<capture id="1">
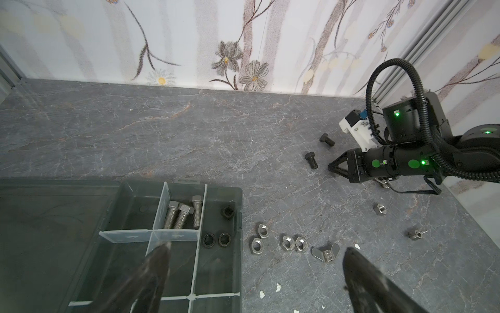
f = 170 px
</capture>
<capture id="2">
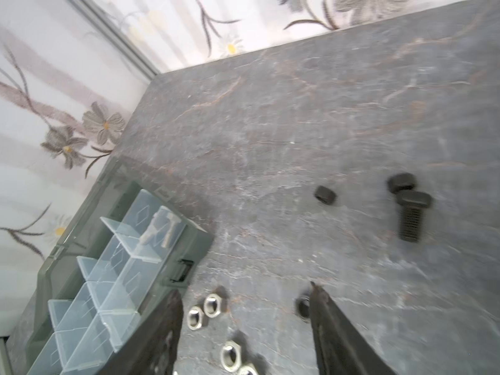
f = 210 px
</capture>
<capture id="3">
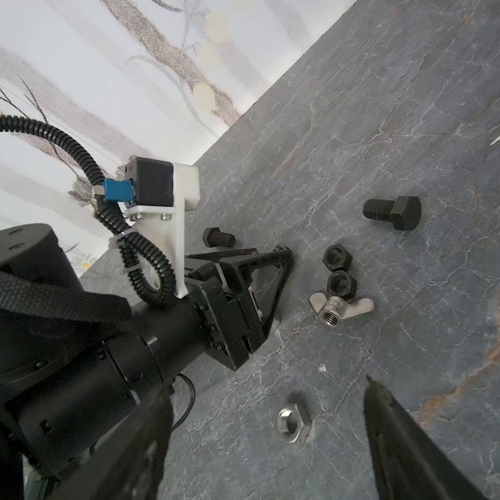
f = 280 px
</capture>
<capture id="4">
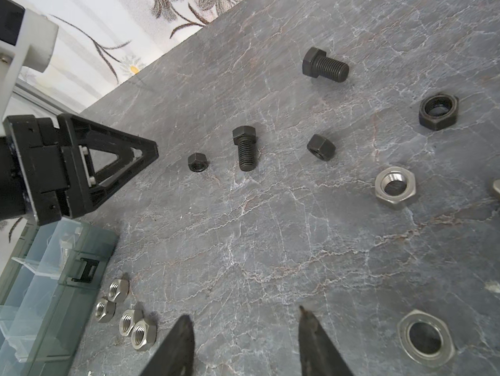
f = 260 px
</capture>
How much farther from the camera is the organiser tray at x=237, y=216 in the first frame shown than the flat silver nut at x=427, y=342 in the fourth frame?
15.2 cm
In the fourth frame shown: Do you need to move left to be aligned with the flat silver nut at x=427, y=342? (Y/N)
N
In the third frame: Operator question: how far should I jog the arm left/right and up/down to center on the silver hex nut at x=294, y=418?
Right 2.3 cm, then down 12.2 cm
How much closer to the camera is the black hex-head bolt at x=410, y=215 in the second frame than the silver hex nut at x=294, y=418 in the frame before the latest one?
3.1 cm
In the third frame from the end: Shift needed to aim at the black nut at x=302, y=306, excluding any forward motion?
Right 6.0 cm, then down 11.3 cm
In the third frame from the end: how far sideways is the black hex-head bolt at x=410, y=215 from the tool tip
Right 14.5 cm
